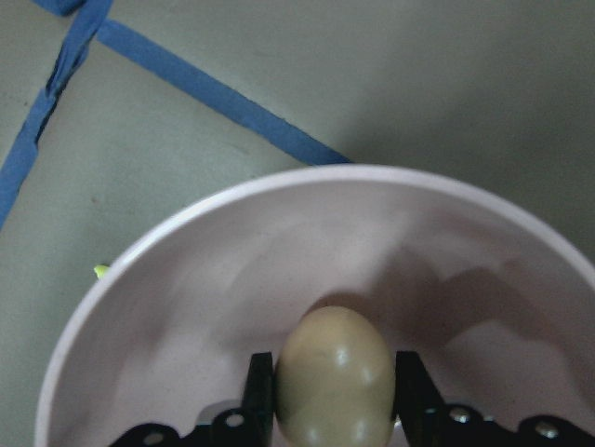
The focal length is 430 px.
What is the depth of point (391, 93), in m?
0.16
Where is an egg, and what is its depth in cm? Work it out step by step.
Location: (336, 363)
Edge pixels: (275, 376), (394, 376)
Size in the image = 394 - 275 = 119 px
Actual size: about 3.8 cm
Depth = focal length * actual size / size in the image = 430 * 3.8 / 119 = 13.7 cm
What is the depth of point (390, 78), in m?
0.16
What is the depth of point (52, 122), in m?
0.16
